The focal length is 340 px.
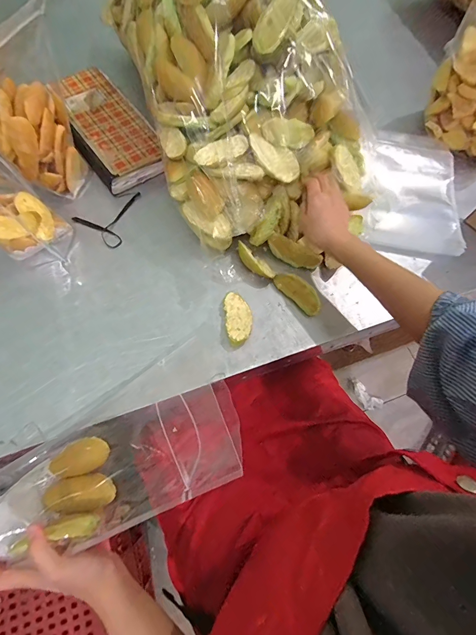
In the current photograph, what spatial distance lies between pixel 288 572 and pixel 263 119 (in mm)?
561

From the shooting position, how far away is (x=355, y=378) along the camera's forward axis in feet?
3.782

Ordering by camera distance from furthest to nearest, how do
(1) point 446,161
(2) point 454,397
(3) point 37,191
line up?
(1) point 446,161, (3) point 37,191, (2) point 454,397

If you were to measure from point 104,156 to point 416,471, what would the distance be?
660mm

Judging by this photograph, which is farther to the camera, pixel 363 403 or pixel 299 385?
pixel 363 403

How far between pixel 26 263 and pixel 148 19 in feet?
1.391

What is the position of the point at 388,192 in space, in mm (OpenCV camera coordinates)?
(273, -226, 608)

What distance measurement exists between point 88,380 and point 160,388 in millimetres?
107

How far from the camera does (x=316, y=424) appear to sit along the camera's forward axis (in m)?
0.553

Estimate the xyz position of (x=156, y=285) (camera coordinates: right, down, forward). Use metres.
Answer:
(-0.134, -0.052, 0.555)

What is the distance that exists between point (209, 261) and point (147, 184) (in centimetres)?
20.1

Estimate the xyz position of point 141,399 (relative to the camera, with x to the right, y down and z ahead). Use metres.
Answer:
(-0.138, 0.117, 0.479)

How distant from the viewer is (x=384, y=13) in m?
0.883

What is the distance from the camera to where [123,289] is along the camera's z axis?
55.5 centimetres

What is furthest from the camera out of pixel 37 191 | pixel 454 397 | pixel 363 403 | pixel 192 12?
pixel 363 403

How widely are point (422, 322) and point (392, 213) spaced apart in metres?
0.275

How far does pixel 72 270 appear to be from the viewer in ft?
1.839

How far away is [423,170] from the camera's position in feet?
2.184

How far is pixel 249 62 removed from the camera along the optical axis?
52.1 centimetres

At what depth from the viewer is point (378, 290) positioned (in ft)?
1.511

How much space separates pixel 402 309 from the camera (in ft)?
1.444

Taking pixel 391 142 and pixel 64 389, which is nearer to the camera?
pixel 64 389

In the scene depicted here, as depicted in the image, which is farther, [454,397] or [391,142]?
[391,142]
